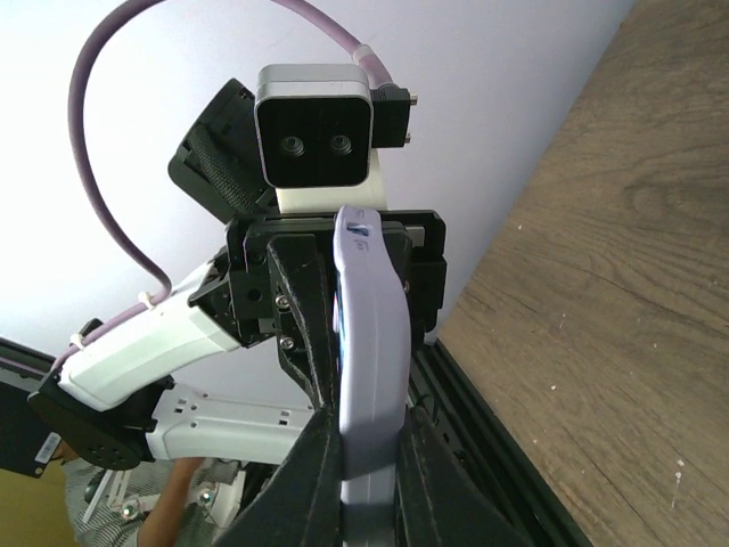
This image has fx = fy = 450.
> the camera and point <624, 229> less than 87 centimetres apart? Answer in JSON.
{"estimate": true}
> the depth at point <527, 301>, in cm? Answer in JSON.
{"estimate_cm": 53}
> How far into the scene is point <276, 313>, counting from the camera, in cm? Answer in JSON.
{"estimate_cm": 19}
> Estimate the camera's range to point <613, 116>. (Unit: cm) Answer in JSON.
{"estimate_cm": 54}
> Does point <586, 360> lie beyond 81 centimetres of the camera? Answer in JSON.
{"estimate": false}
